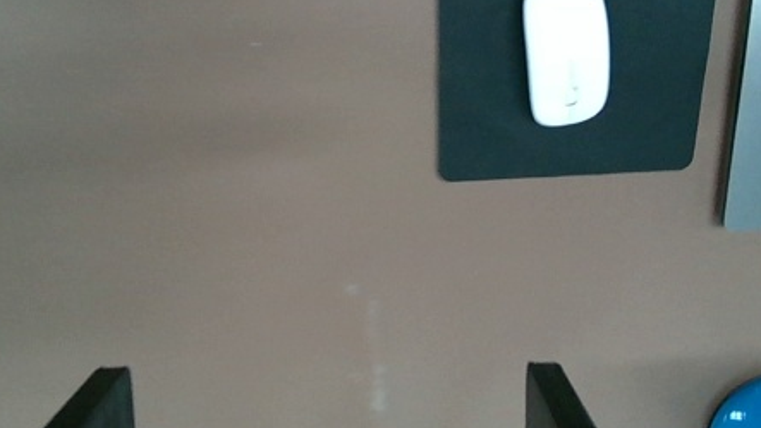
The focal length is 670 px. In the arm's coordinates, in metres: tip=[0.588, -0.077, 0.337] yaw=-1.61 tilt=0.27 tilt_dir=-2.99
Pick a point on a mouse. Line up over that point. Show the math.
Mouse: at (567, 50)
Where the gripper would land: (333, 46)
Error right in the picture: about 0.169 m
Error up in the picture: about -0.005 m
Picture right, in the arm's axes = (cos(yaw), sin(yaw)) = (cos(-1.61), sin(-1.61)) = (-0.039, -0.999)
Picture up, in the arm's axes = (-sin(yaw), cos(yaw)) = (0.999, -0.039)
Move = error right * picture right + error up * picture up = 0.169 * (-0.039, -0.999) + (-0.005) * (0.999, -0.039) = (-0.012, -0.169) m
Target = tip + move = (0.588, -0.077) + (-0.012, -0.169) = (0.576, -0.246) m
Distance to move = sqrt((-0.012)^2 + (-0.169)^2) = 0.169 m
Lined up before moving (within 0.02 m)? 0.169 >= 0.02, so no
